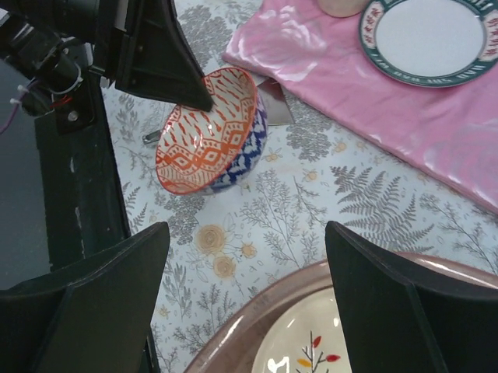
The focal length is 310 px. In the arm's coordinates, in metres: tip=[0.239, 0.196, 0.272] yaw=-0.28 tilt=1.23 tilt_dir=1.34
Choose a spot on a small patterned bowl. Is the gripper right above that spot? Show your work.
Small patterned bowl: at (208, 151)
Going straight down, the gripper lands at: (277, 275)
Offset right in the image ≈ -0.057 m
Offset up in the image ≈ 0.107 m
Image right, in the arm's axes = (cos(yaw), sin(yaw)) = (cos(-0.28), sin(-0.28)) = (0.961, -0.276)
Image up, in the arm's axes = (-sin(yaw), cos(yaw)) = (0.276, 0.961)
Move = offset right × image right + offset up × image up = -0.057 × (0.961, -0.276) + 0.107 × (0.276, 0.961) = (-0.025, 0.119) m
Target = tip + move = (0.239, 0.196) + (-0.025, 0.119) = (0.214, 0.315) m
Distance to move = √((-0.025)² + 0.119²) = 0.122 m
Lined up (within 0.02 m)? 0.122 ≥ 0.02, so no
